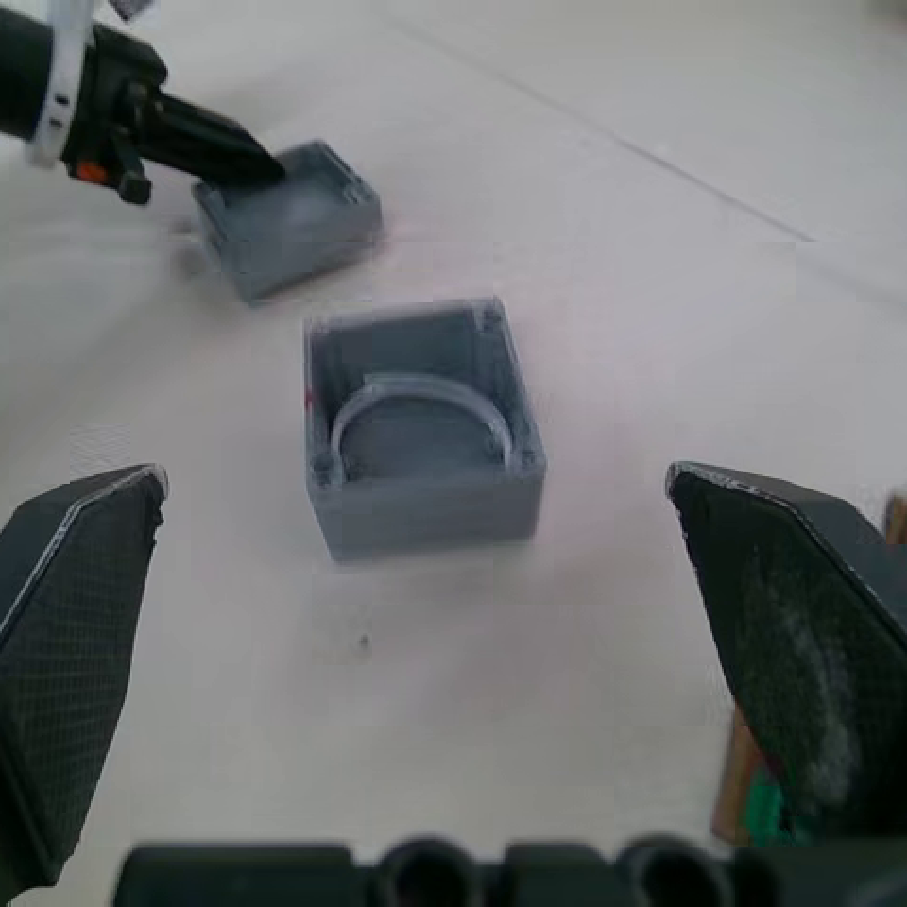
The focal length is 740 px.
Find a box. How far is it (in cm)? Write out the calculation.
Position in the image: (416, 397)
Opposite edges: (406, 310), (435, 546)
Size in pixels = sqrt((435 - 406)^2 + (546 - 310)^2) = 238 px
Real size: about 8.2 cm
Depth = focal length * real size / size in pixels = 740 * 8.2 / 238 = 25.5 cm
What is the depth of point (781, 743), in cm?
7.6
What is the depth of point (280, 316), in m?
0.34
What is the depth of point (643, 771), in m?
0.20
